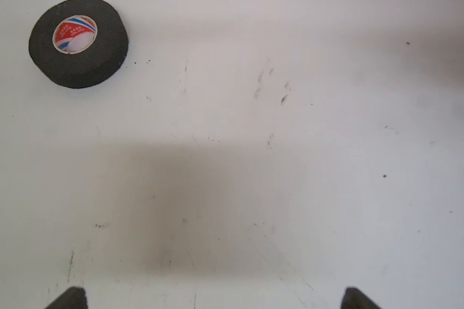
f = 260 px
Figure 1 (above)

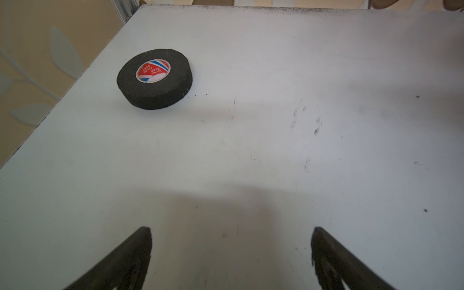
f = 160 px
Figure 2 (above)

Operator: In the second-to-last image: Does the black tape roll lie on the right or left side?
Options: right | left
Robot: left
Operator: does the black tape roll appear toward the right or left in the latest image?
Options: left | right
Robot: left
